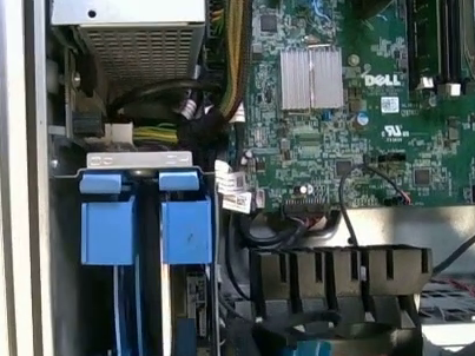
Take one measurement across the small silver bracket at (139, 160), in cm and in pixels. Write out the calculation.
Actual size ≈ 4.5 cm
Edges: (86, 160), (192, 160)
Size in the image = 192 - 86 = 106 px
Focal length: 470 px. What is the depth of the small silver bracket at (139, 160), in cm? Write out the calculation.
Depth = focal length × actual size / size in the image = 470 × 4.5 / 106 = 20.0 cm
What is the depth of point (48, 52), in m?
0.187
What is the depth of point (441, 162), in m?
0.341
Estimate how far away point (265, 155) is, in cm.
33.8
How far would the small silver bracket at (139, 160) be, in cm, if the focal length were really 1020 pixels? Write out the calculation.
Depth = focal length × actual size / size in the image = 1020 × 4.5 / 106 = 43.3 cm
